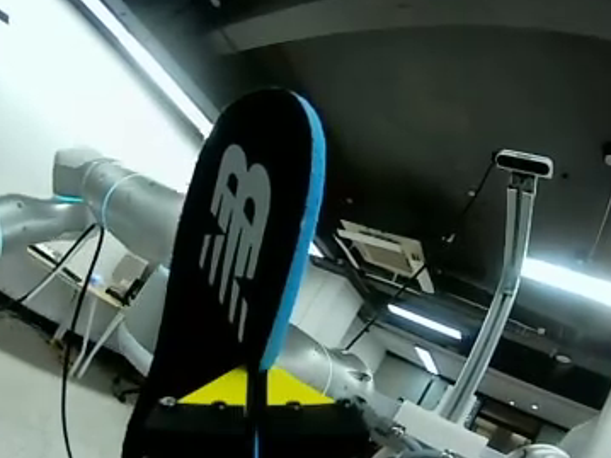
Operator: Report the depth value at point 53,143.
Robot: 233 cm
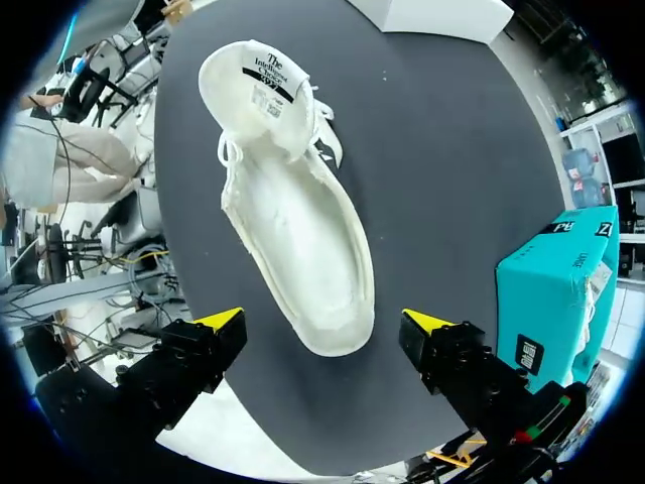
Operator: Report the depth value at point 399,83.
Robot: 22 cm
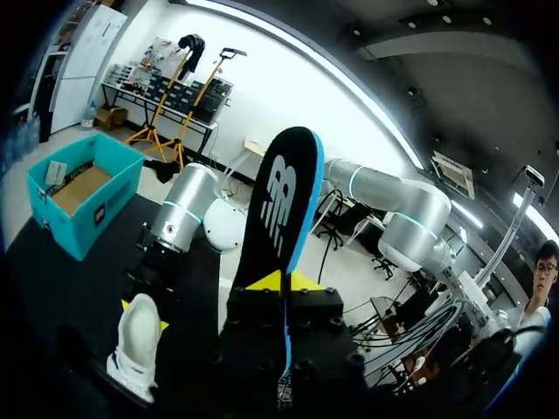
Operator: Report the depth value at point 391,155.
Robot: 341 cm
